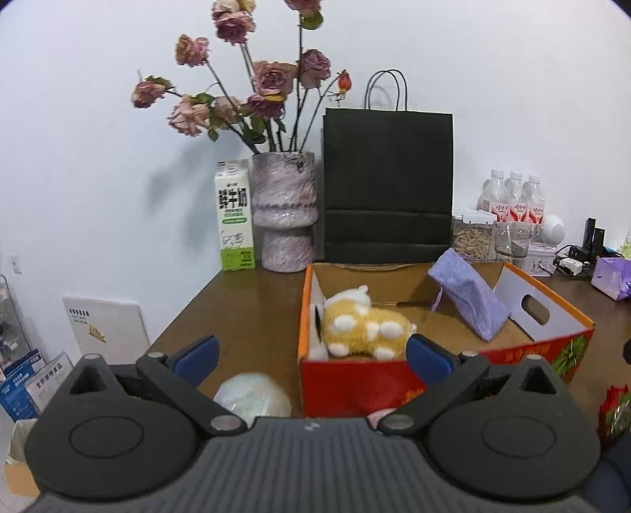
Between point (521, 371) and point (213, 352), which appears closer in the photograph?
point (521, 371)

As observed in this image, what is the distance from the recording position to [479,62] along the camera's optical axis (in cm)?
51.2

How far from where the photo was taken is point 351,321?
30.8 centimetres

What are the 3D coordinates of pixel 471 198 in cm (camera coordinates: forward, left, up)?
(63.1, -38.3, 15.9)

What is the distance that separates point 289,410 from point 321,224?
0.459 metres

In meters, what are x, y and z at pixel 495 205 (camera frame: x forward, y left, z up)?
(0.577, -0.419, 0.136)

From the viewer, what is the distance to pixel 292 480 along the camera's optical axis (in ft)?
0.140

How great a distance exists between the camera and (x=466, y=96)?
55.0 centimetres

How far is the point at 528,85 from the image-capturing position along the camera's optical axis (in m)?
0.509

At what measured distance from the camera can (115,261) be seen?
0.763 m

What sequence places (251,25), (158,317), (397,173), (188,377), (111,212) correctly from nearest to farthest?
(188,377), (251,25), (397,173), (111,212), (158,317)

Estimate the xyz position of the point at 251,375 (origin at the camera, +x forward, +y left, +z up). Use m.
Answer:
(0.234, 0.052, -0.094)

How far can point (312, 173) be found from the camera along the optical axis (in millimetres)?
566

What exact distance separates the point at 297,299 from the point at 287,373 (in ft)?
0.629

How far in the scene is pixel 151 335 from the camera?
0.837 metres

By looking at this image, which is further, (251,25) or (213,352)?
(251,25)

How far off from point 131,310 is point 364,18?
1052 mm

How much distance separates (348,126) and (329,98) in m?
0.131

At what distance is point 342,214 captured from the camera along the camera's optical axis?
21.98 inches

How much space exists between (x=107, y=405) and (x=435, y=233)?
58.6 centimetres

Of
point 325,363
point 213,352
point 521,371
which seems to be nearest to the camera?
point 521,371

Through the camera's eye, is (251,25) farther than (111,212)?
No

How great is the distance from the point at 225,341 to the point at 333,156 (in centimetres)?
37.7
